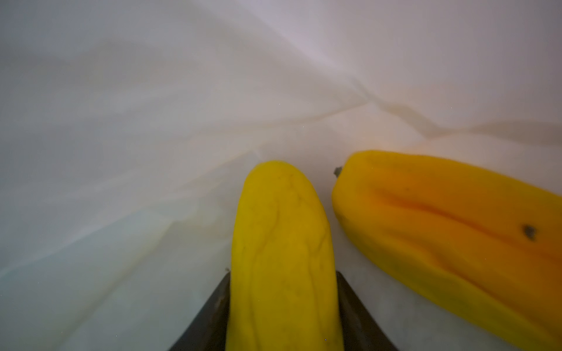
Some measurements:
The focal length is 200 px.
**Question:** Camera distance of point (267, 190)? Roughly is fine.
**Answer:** 4 in.

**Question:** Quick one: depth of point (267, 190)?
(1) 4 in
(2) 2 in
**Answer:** (1)

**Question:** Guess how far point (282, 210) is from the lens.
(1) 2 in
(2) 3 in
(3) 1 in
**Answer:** (2)

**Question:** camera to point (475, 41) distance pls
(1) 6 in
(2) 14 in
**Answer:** (1)

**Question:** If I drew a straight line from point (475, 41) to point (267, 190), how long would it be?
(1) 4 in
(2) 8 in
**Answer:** (2)

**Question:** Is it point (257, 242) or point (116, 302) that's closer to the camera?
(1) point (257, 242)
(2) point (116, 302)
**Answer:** (1)

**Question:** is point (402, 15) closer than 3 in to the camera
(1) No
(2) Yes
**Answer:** (1)

